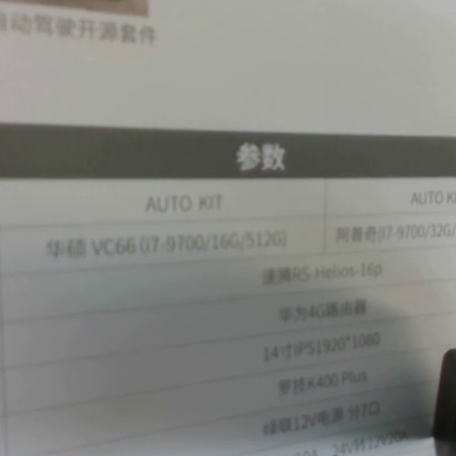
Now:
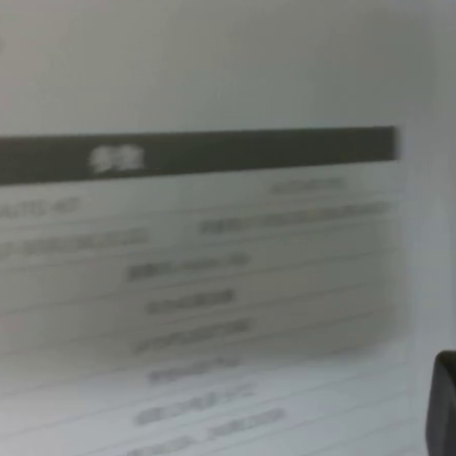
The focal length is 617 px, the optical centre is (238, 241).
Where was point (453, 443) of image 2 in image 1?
on the gripper
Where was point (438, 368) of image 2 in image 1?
on the gripper
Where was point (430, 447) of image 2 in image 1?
on the gripper
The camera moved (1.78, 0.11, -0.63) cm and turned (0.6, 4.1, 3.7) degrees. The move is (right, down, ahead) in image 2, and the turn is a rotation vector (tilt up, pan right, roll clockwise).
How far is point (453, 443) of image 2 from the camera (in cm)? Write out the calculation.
Match in image 1: it moves with the camera, so can't triangulate
Estimated depth ≈ 9.6 cm
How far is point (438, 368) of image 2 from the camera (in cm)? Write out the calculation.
Match in image 1: it moves with the camera, so can't triangulate
Estimated depth ≈ 10.9 cm
